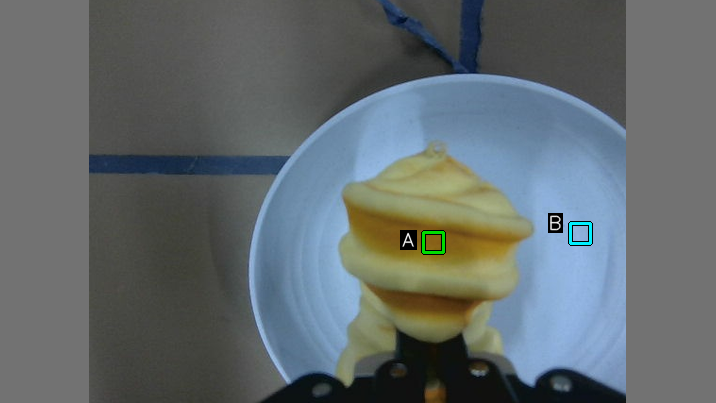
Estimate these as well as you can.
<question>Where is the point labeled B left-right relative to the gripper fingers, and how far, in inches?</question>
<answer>right 3.2 in</answer>
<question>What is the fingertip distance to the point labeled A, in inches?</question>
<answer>about 2.1 in</answer>
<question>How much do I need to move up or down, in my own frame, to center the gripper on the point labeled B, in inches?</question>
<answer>up 0.9 in</answer>
